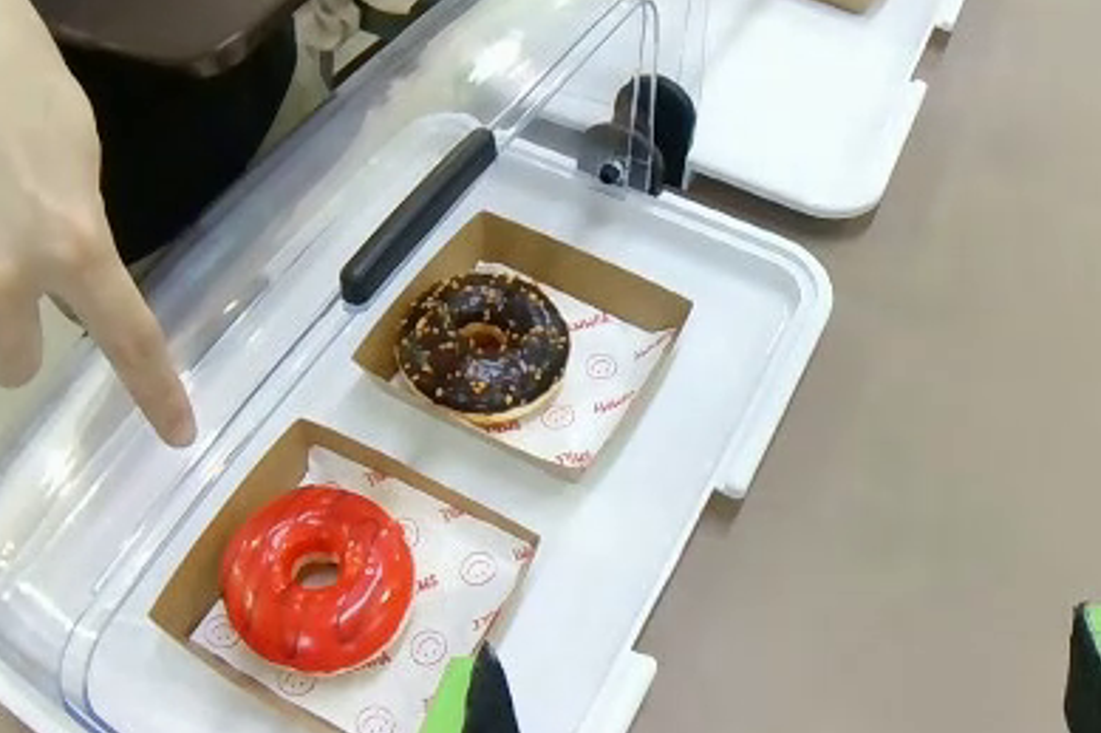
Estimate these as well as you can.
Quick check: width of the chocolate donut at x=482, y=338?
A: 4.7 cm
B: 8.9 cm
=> B
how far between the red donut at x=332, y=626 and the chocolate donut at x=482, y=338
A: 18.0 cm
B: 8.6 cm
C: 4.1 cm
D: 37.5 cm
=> A
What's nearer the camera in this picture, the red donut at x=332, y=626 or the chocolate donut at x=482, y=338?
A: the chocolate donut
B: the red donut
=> B
